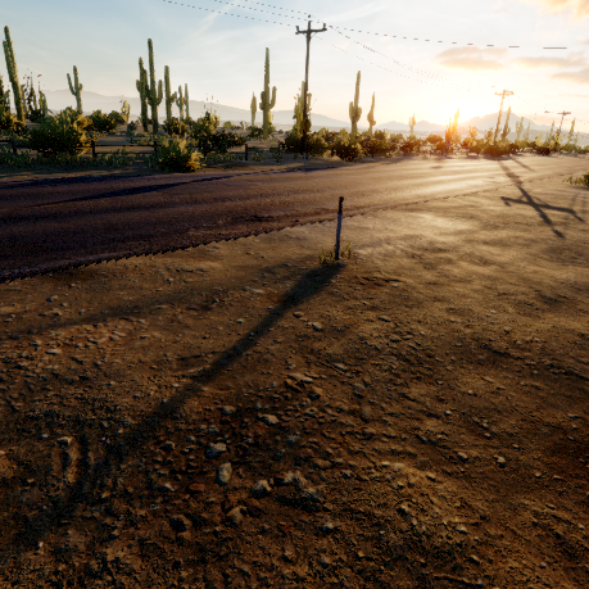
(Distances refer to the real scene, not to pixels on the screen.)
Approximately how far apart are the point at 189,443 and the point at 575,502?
2808 mm

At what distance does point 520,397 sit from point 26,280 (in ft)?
20.0

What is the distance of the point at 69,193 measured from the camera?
11.2 meters

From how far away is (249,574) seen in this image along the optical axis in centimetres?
228

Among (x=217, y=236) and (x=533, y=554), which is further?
(x=217, y=236)

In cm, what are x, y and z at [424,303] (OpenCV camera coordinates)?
(186, 12, 568)

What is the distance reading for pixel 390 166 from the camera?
25.5 meters

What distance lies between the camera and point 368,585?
2238 mm

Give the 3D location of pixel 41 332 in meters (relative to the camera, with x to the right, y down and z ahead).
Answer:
(-2.51, 0.37, 4.44)

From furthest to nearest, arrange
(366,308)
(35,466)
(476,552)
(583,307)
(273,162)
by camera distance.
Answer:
(273,162) > (583,307) > (366,308) > (35,466) > (476,552)

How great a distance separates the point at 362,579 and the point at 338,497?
1.72ft

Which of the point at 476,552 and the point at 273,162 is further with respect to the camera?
the point at 273,162

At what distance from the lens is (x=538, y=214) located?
12.6 m

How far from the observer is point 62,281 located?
19.0ft

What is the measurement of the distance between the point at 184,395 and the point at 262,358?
0.88 metres

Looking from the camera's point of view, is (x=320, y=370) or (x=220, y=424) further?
(x=320, y=370)

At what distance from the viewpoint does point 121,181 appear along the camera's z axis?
1354cm

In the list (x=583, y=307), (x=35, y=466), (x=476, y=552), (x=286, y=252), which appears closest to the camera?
(x=476, y=552)

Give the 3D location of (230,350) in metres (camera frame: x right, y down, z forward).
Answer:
(-0.64, 0.57, 4.36)

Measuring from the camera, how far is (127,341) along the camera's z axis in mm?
4395

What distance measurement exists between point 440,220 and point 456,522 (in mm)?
9586

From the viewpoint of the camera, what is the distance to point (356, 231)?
9125 mm

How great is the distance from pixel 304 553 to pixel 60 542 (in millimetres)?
1345
